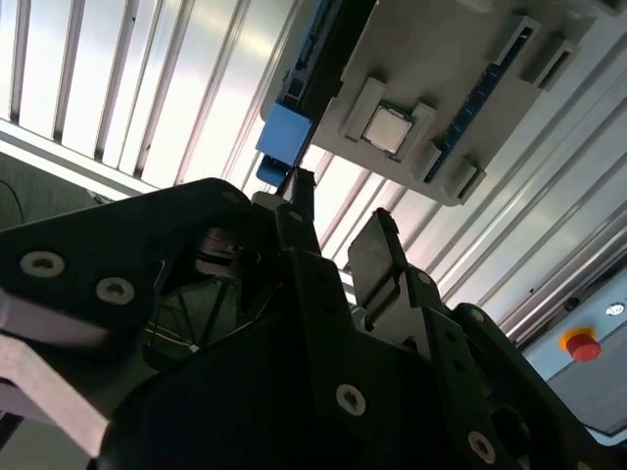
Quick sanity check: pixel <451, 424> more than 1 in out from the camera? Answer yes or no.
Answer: Yes
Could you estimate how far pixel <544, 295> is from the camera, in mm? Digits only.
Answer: 439
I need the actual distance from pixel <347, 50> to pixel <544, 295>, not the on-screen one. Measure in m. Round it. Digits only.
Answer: 0.39
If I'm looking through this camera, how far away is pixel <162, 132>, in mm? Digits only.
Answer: 364
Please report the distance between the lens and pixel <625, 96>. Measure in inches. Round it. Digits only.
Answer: 13
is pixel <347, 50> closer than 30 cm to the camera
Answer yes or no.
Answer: Yes
